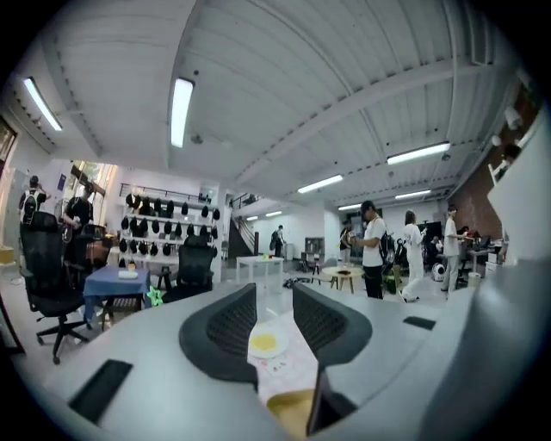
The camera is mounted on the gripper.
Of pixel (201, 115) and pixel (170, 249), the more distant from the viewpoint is pixel (170, 249).
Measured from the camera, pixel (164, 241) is 6.8 ft away.
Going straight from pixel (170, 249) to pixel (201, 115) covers 8.3 ft.
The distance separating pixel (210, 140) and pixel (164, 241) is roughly 7.1 ft.
